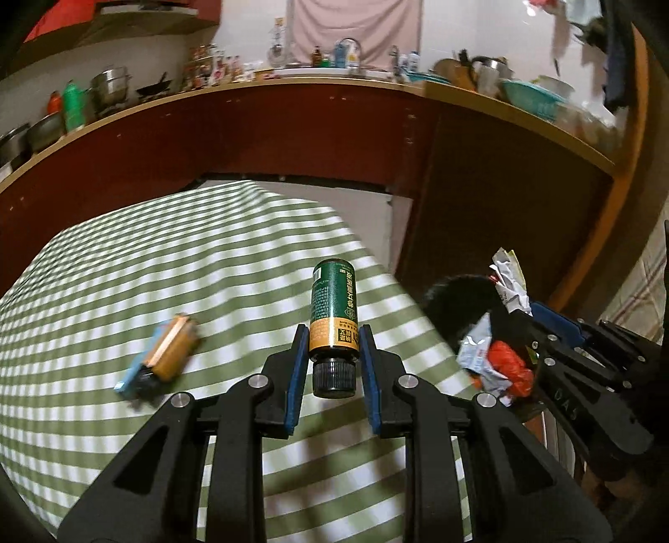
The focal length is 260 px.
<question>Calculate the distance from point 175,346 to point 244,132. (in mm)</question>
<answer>approx. 1775 mm</answer>
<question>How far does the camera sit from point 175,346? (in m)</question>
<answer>approx. 0.150 m</answer>
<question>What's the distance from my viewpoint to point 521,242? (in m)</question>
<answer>approx. 0.562 m</answer>
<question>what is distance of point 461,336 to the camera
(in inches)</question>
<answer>approx. 14.1 in</answer>
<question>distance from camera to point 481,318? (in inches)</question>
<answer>approx. 12.8 in</answer>
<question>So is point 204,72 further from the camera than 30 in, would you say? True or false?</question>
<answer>true</answer>
